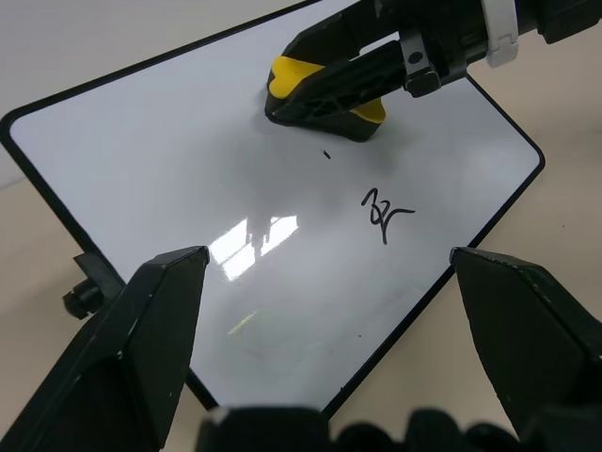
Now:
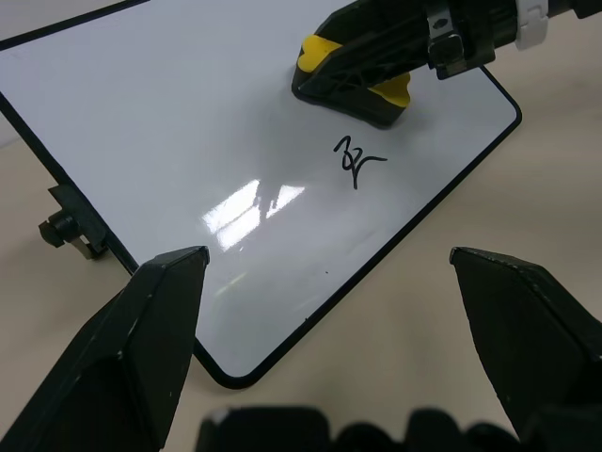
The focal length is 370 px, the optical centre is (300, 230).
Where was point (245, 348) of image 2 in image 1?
hidden
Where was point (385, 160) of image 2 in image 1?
[412, 212]
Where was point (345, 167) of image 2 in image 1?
[373, 221]
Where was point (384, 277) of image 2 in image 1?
[415, 335]
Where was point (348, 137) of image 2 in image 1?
[375, 188]
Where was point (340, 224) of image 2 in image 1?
[370, 280]
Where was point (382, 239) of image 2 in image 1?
[414, 296]
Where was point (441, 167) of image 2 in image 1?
[470, 216]
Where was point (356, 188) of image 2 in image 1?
[385, 243]
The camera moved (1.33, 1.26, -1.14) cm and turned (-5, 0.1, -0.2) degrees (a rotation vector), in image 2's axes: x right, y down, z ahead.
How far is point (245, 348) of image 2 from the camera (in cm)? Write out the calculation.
Same point in image 1: hidden, so can't triangulate
Estimated depth ~ 16.9 cm
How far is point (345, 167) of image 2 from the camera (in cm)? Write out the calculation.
Same point in image 1: (373, 221)
Lens distortion: small
With the camera's turn undone = (373, 221) rotated by (5, -0.1, 0.2) degrees = (373, 189)
Disparity in x = 373 - 345 = 28 px
Pixels from centre = 373 - 300 = 73 px
Depth = (focal length * move right - pixels from centre * move ahead) / disparity = (370 * 1.33 - 73 * (-1.14)) / 28 = (492.1 - (-83.22)) / 28 = 575.32 / 28 = 20.5 cm
